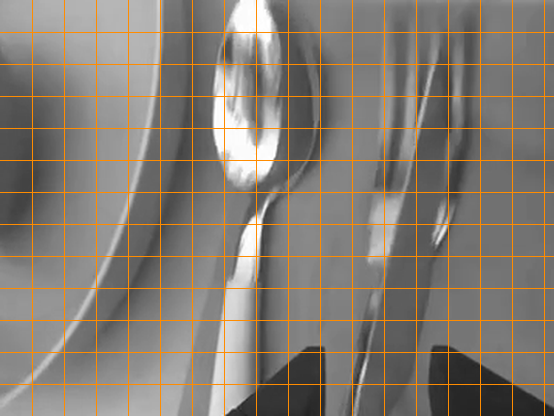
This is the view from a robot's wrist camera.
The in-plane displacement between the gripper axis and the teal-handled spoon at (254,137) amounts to 34 millimeters left and 42 millimeters up.
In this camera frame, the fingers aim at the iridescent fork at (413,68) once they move up.
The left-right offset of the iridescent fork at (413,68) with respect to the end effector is 12 millimeters right.
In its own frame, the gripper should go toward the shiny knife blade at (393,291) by 6 millimeters right and 5 millimeters up.
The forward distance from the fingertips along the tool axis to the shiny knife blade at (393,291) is 28 millimeters.
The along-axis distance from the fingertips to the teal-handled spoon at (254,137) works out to 63 millimeters.
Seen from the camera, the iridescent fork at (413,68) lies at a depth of 135 millimeters.
